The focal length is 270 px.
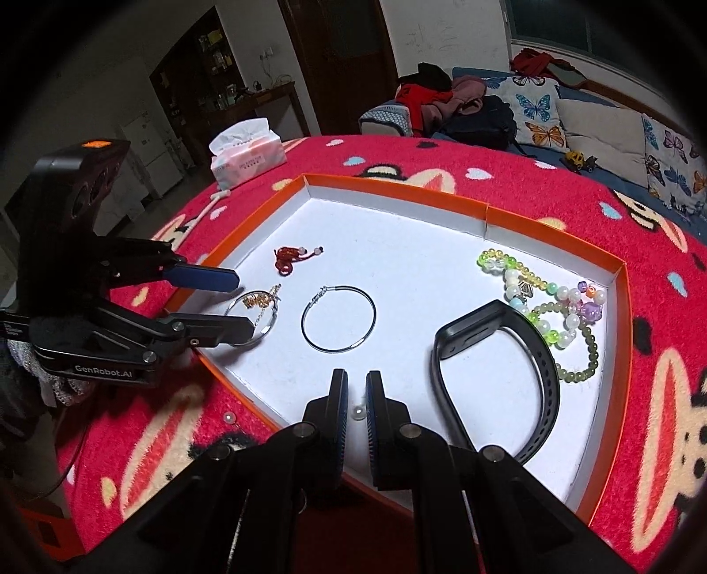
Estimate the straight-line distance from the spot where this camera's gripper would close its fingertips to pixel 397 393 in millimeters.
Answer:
26

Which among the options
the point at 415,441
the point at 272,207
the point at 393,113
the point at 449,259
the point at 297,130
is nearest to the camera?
the point at 415,441

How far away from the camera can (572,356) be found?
12.2 cm

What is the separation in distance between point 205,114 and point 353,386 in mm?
4653

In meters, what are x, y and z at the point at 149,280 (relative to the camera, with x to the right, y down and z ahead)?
(-0.153, -0.019, 0.161)

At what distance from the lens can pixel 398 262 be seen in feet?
0.633

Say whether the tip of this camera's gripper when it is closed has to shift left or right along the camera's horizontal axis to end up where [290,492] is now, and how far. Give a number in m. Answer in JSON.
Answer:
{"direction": "left", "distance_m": 0.018}

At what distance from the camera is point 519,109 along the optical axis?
94.2 cm

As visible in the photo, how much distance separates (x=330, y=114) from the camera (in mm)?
2013

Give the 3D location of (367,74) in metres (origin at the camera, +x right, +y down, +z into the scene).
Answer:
(0.105, -1.814, 1.561)

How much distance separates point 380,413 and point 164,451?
0.548 feet

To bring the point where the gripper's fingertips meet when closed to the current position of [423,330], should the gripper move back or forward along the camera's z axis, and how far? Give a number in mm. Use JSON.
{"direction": "forward", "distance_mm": 28}

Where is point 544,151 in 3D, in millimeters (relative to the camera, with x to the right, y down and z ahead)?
(924, -752, 924)

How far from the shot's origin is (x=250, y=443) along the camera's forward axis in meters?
0.137

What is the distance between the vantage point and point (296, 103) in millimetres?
1941

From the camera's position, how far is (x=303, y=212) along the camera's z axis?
262 millimetres

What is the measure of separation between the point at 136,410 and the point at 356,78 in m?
2.426

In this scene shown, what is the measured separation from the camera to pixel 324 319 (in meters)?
0.178

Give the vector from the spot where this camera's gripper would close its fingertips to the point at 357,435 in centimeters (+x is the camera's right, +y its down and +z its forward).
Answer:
(0.1, 3.1, 0.0)

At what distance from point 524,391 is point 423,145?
0.342 metres

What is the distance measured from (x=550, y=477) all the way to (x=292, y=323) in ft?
0.608

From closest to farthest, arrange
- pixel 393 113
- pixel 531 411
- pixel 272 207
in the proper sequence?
pixel 531 411 → pixel 272 207 → pixel 393 113

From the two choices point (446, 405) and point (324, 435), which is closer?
point (324, 435)

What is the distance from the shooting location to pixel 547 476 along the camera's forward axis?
0.091 meters

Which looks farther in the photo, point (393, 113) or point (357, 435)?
point (393, 113)

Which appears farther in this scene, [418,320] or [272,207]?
[272,207]
